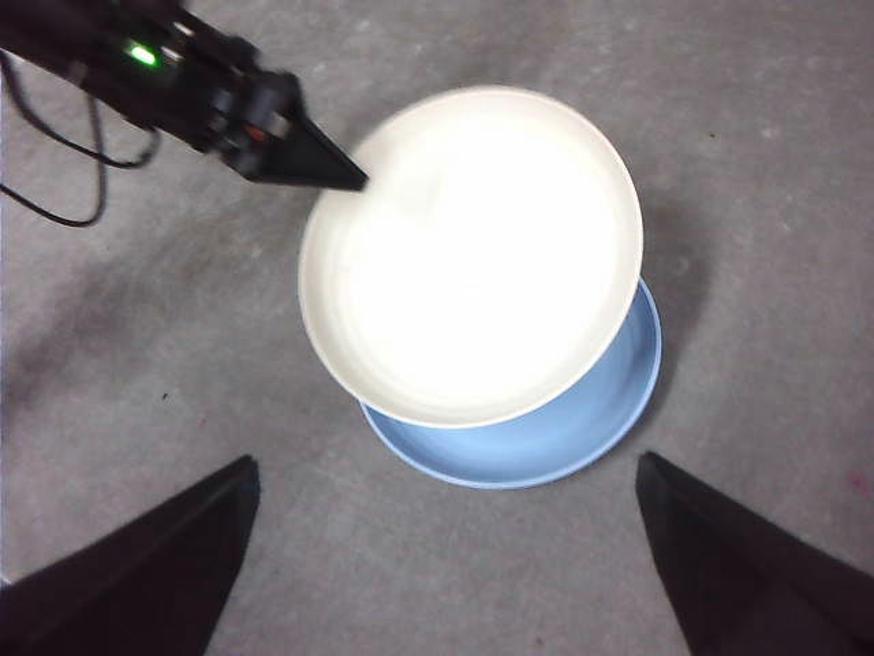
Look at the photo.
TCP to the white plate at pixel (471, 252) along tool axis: 25.8 centimeters.
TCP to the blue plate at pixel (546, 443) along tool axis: 21.9 centimeters.
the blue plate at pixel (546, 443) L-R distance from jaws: Right: 6.0 centimeters.
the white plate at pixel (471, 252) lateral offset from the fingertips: Right: 1.4 centimeters.
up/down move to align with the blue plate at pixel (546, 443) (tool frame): Down: 13.0 centimeters.
